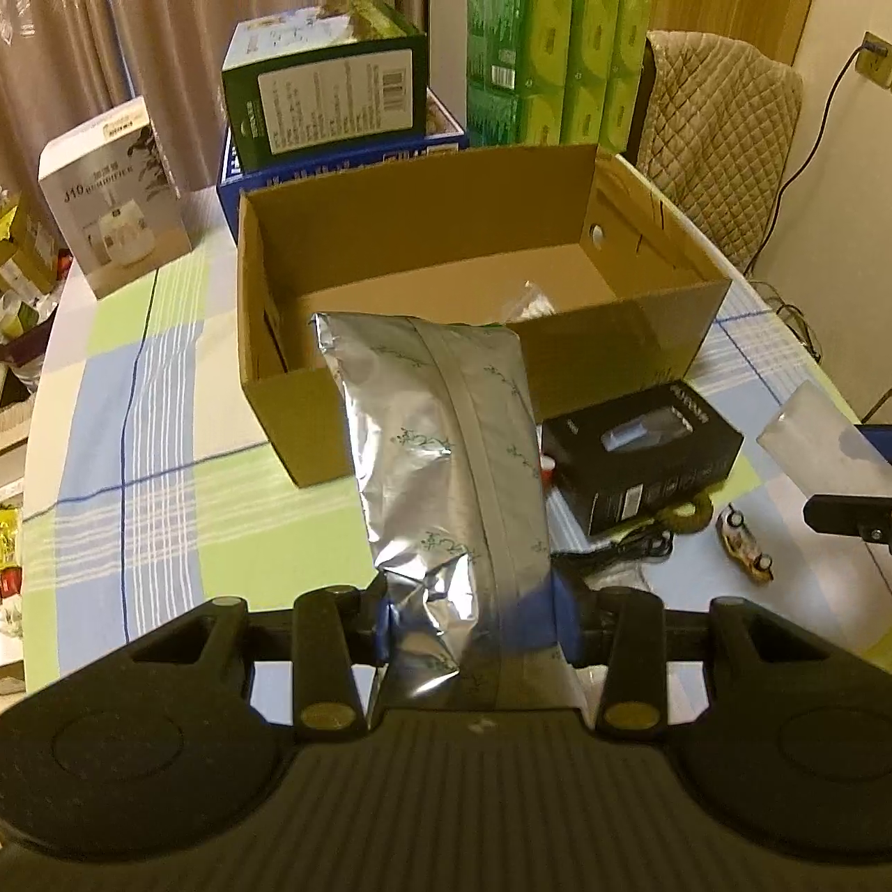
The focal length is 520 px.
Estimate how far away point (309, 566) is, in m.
0.340
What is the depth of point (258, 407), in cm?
28.0
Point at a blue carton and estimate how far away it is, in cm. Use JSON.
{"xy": [446, 133], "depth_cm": 49.9}
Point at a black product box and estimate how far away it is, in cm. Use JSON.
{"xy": [635, 454], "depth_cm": 33.5}
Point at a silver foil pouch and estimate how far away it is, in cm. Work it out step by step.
Position in the image: (442, 432)
Edges: (366, 523), (542, 498)
Span in the image = √((542 - 366)² + (523 - 498)²) = 178 px
Actual span ≈ 4.8 cm
Distance from the camera = focal length × actual span / span in the image = 520 × 4.8 / 178 = 14.0 cm
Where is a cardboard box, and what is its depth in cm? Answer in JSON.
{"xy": [338, 74], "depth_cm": 39.1}
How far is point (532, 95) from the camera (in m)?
0.491
